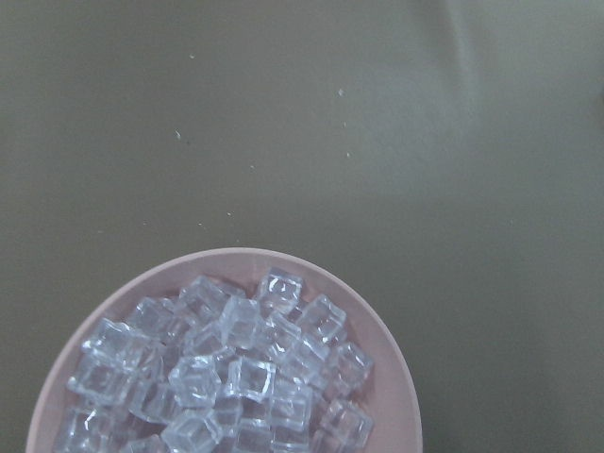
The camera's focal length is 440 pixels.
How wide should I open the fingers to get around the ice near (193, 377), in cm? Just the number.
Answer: 2.9
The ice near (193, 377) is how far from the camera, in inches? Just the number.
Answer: 10.2
